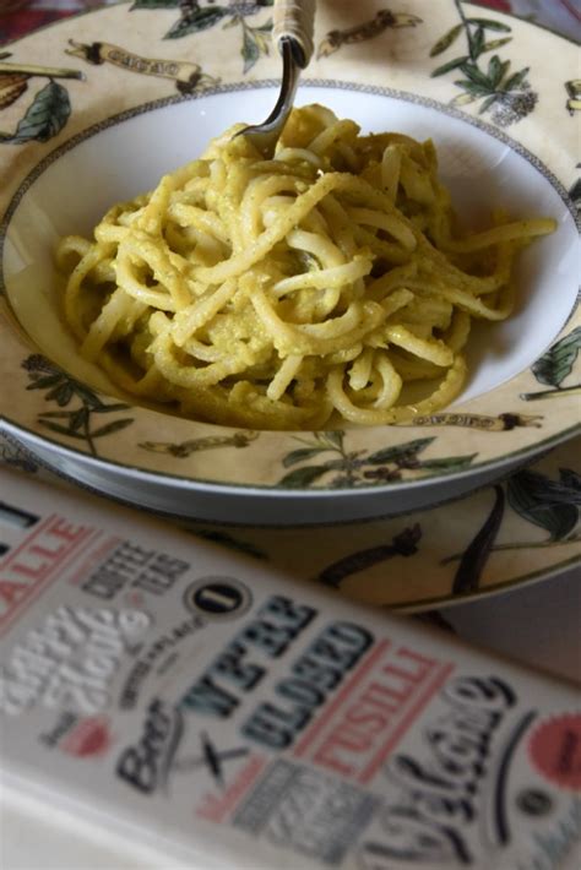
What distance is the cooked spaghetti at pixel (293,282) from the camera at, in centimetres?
52.0 centimetres
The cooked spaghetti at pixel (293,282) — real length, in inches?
5.5 inches
